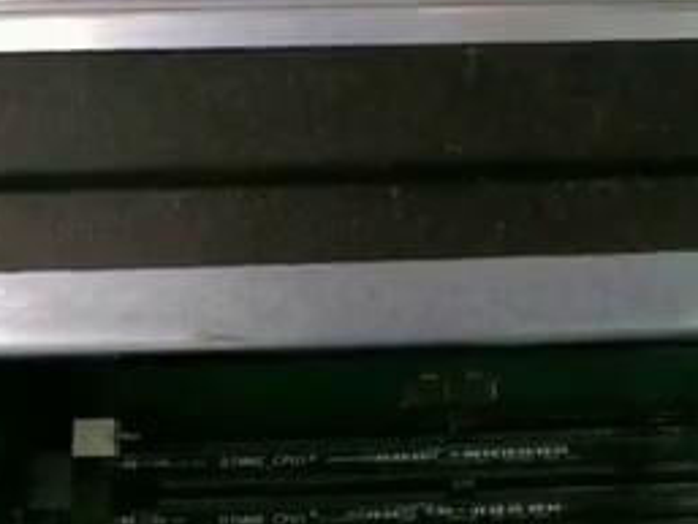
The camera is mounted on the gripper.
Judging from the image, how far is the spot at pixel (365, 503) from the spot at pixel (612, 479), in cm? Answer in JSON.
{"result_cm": 4.7}
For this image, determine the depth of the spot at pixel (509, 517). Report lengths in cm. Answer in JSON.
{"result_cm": 20.6}
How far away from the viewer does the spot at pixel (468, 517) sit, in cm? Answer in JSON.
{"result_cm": 20.7}
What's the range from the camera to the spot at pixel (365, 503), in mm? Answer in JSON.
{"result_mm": 208}
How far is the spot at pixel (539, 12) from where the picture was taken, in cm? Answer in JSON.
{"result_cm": 24.9}
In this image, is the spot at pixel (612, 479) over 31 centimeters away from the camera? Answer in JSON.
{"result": false}
